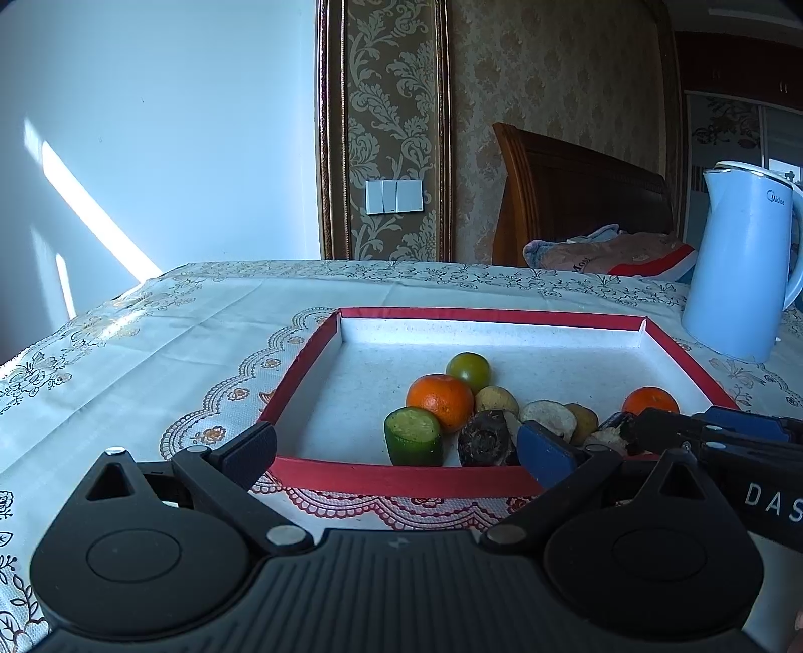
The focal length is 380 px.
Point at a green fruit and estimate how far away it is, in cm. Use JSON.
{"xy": [414, 440], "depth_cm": 19.5}
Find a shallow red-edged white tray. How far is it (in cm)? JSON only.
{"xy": [355, 368], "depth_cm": 31.5}
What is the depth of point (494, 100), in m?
1.086
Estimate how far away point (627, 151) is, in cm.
168.2
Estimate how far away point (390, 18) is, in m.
0.755
